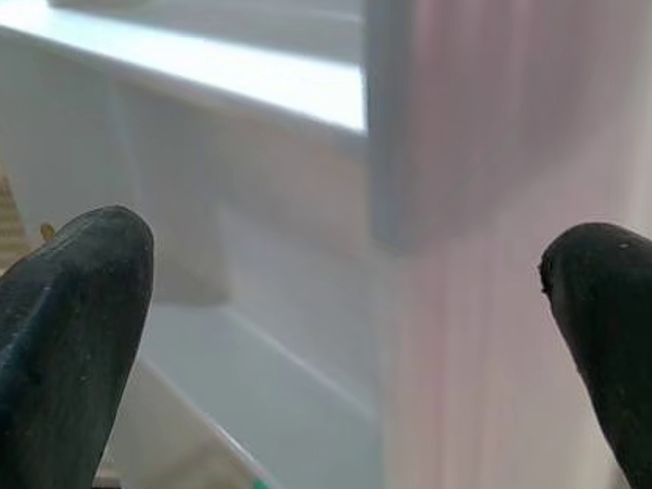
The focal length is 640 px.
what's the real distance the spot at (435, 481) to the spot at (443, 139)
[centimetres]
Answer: Straight line: 11.7 centimeters.
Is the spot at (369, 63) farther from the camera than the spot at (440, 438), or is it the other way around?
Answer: Probably the spot at (440, 438).
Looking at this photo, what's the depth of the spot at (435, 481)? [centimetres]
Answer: 20.3 centimeters or so.
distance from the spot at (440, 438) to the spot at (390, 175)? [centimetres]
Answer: The distance is about 9.0 centimeters.
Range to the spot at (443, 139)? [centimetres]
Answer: Somewhere near 13.7 centimeters.
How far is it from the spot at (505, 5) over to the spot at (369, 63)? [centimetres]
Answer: They're about 3.0 centimeters apart.
